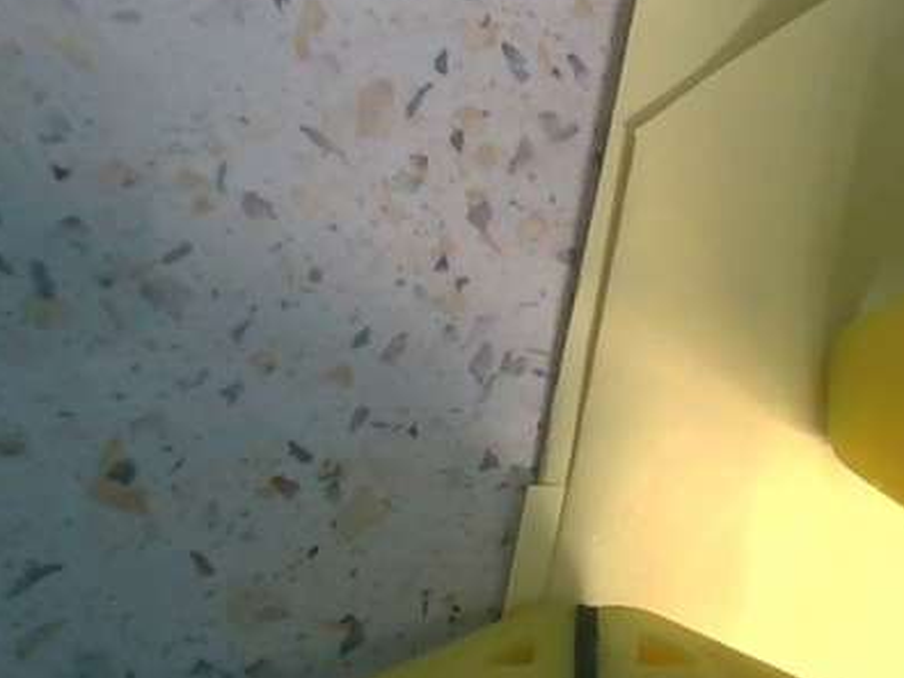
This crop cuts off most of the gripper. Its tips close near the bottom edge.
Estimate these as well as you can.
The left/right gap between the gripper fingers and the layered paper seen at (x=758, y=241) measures 1.9 centimeters right.
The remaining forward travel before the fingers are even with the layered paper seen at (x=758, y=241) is 2.8 centimeters.
